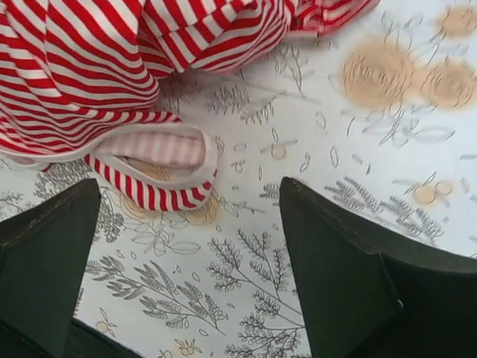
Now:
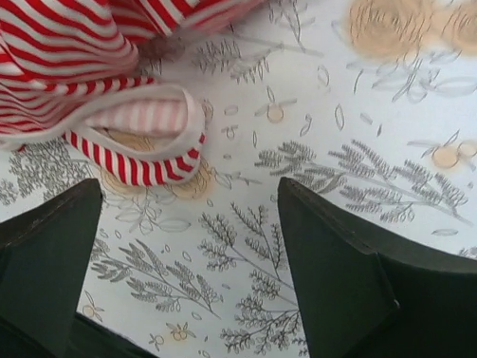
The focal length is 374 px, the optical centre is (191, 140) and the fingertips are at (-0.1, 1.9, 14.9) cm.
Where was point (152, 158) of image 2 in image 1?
[169, 186]
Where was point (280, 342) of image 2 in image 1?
out of view
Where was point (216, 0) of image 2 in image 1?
[224, 48]
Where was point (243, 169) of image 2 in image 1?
[249, 199]
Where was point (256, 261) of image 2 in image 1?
[259, 283]
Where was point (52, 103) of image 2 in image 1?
[84, 125]
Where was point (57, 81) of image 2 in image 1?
[90, 105]
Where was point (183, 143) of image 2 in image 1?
[198, 175]
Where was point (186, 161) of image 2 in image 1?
[200, 191]
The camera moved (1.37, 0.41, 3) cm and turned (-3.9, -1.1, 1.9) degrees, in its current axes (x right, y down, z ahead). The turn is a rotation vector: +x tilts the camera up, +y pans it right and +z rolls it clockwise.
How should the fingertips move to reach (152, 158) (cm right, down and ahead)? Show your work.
Same point in image 1: (169, 186)
Lens distortion: small
Corrected for the turn = (169, 186) rotated by (3.9, 1.1, -1.9) degrees = (177, 161)
Shift in x = 177 - 152 = 25 px
Pixels from centre = 177 - 191 = -14 px
Depth = (focal length · move right - pixels from centre · move ahead) / shift = (374 · 1.37 - (-14) · 3) / 25 = (512.38 - (-42)) / 25 = 554.38 / 25 = 22.2 cm
Right of the camera = (x - centre x) · depth / focal length = (152 - 191) · 22.2 / 374 = -2.3 cm
Down from the camera = (y - centre y) · depth / focal length = (158 - 140) · 22.2 / 374 = 1.1 cm
From the fingertips = (right, down, depth) - fingertips = (-2.3, 1.1, 22.2) - (-0.1, 1.9, 14.9) = (-2.2, -0.8, 7.3) cm
Between the fingers? no
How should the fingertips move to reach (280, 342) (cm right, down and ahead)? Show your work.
Same point in image 1: out of view, so can't triangulate
Estimated depth ≈ 21.3 cm
Right of the camera = (x - centre x) · depth / focal length = (280 - 191) · 21.3 / 374 = 5.1 cm
Down from the camera = (y - centre y) · depth / focal length = (342 - 140) · 21.3 / 374 = 11.5 cm
From the fingertips = (right, down, depth) - fingertips = (5.1, 11.5, 21.3) - (-0.1, 1.9, 14.9) = (5.2, 9.6, 6.4) cm
Between the fingers? no
